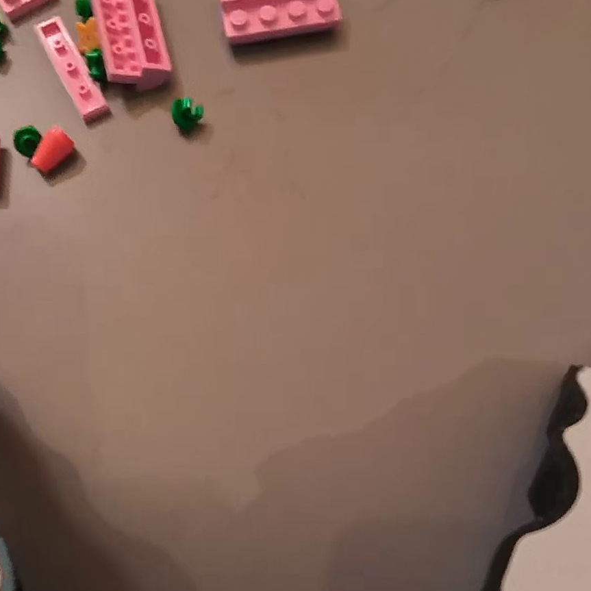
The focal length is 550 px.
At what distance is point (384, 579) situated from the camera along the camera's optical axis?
0.12 meters

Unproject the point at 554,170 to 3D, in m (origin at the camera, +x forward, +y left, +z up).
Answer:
(0.165, -0.070, 0.032)

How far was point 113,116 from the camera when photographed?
0.16m

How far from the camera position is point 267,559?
124mm

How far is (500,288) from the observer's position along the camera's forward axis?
0.15m

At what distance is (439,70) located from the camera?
0.566ft

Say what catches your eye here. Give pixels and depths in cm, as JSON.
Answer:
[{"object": "long pink brick", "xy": [279, 9], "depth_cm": 16.7}]

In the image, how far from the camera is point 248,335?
14.2 centimetres

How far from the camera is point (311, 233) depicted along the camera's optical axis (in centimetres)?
15.3

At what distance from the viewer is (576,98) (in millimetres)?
173
